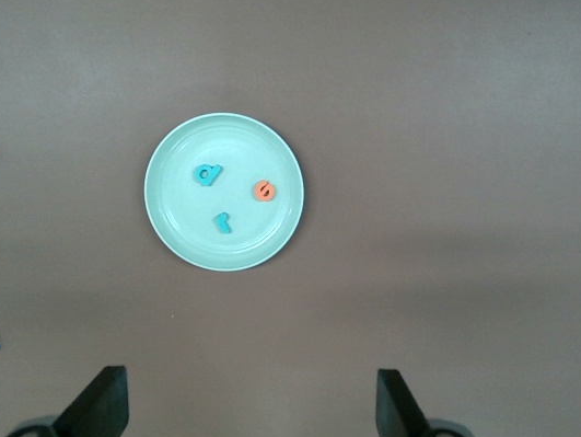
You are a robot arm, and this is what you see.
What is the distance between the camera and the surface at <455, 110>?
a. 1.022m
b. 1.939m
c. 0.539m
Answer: c. 0.539m
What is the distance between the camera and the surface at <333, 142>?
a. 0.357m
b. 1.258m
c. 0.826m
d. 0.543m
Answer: d. 0.543m
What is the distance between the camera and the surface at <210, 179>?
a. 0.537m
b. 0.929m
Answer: a. 0.537m
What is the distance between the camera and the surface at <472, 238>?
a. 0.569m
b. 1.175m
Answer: a. 0.569m
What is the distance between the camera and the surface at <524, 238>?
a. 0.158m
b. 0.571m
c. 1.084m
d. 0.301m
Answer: b. 0.571m
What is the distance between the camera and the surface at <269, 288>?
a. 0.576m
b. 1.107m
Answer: a. 0.576m
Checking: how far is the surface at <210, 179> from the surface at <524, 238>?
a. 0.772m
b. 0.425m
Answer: b. 0.425m
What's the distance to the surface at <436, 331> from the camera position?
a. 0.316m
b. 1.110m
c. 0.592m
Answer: c. 0.592m
